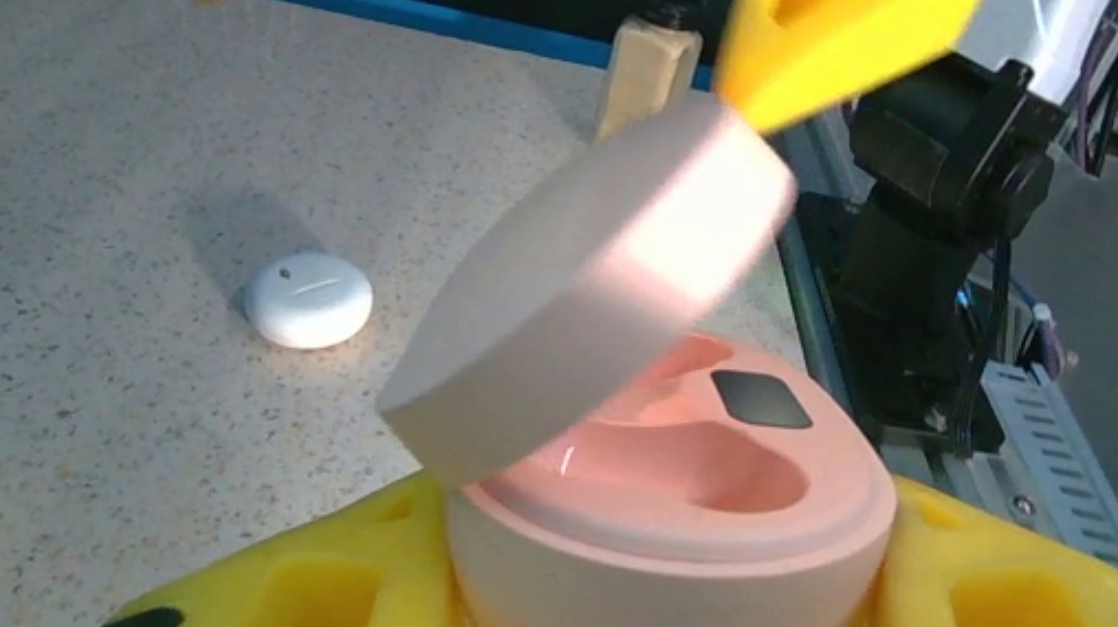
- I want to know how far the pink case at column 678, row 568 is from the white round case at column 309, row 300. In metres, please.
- Approx. 0.317 m.
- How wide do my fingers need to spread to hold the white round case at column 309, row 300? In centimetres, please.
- Approx. 4.9 cm.
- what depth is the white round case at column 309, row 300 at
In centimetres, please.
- Approx. 34.2 cm.
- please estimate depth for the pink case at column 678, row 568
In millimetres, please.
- Approx. 58 mm.
